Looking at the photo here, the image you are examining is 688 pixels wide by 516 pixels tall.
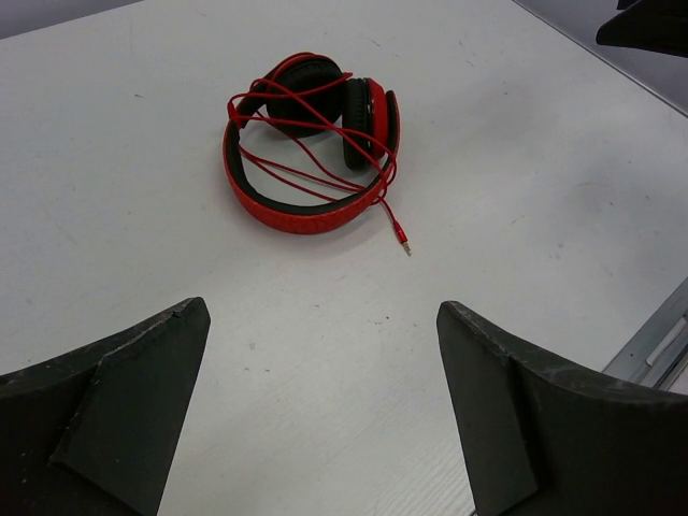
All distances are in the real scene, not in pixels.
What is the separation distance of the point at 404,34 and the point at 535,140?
23.9 centimetres

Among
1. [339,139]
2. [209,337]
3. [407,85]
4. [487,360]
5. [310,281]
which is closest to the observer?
[487,360]

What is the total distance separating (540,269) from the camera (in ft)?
1.384

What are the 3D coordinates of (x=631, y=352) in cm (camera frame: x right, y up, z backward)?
(27.5, -8.4, -38.8)

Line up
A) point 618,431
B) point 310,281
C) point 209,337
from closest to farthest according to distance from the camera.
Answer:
point 618,431 → point 209,337 → point 310,281

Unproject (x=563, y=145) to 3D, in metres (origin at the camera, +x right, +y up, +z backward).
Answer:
(0.281, 0.143, -0.515)

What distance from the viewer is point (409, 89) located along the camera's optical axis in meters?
0.534

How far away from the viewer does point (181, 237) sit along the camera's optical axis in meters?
0.395

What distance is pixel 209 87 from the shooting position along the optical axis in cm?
49.6

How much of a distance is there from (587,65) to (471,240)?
388 mm

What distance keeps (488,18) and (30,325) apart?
27.73 inches

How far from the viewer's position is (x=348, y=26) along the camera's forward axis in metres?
0.585

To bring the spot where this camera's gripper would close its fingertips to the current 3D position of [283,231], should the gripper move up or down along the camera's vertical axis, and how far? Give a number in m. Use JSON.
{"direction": "up", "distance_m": 0.046}

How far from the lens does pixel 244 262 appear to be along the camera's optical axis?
1.279 ft

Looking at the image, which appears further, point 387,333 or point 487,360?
point 387,333

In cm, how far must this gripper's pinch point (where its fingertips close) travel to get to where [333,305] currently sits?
23.0

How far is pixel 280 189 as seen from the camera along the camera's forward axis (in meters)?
0.435

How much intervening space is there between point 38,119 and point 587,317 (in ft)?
1.955

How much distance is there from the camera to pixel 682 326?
40.8 cm

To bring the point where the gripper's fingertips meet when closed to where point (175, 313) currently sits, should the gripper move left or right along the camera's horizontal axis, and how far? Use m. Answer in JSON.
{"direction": "left", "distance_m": 0.043}

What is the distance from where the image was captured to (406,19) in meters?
0.610

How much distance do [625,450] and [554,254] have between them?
16.65 inches

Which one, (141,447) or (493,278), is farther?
(493,278)

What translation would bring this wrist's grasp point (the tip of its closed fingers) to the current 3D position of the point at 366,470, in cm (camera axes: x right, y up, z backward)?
(2.8, -14.0, -16.7)

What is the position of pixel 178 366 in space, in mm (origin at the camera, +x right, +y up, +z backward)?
(-48, -32, -128)

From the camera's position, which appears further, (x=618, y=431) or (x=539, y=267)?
(x=539, y=267)

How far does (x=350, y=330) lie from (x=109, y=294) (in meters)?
0.211
